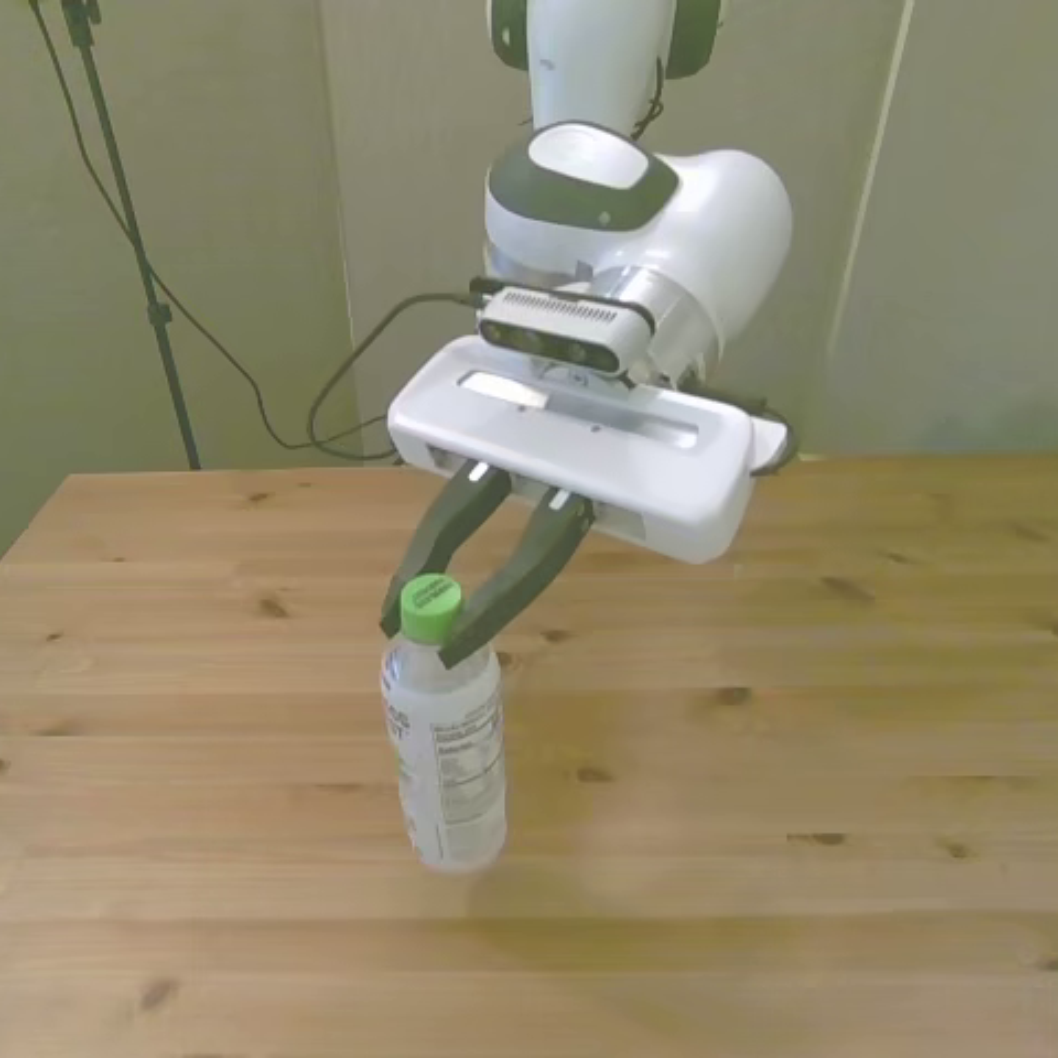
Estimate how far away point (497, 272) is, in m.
0.54
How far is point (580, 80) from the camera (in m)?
0.62
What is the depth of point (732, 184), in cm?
48.7
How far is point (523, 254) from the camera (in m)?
0.51
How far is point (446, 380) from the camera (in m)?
0.49
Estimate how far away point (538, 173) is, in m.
0.48
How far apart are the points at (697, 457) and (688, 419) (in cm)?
2.5
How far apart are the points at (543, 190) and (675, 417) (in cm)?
15.7
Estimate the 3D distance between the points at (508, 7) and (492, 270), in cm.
37.0
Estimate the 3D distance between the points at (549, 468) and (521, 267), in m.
0.15
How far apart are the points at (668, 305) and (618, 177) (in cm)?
8.6
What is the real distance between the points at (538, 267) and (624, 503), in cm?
18.1
